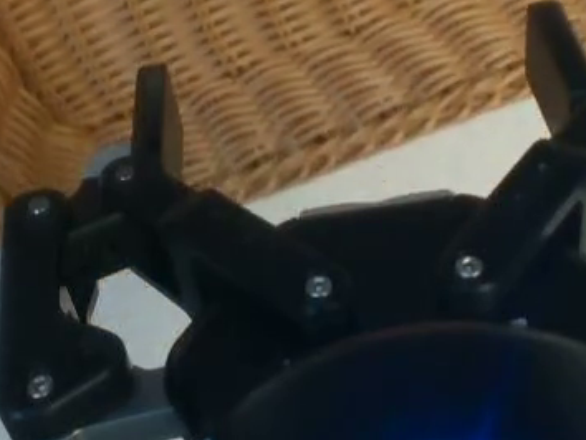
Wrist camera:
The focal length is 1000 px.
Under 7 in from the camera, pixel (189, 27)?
no
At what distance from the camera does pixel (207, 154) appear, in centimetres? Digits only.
37.1
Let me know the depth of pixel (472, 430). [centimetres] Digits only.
11.2
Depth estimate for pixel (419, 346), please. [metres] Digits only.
0.122
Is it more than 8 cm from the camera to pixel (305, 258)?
yes
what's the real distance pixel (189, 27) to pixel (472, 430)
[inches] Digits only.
11.8
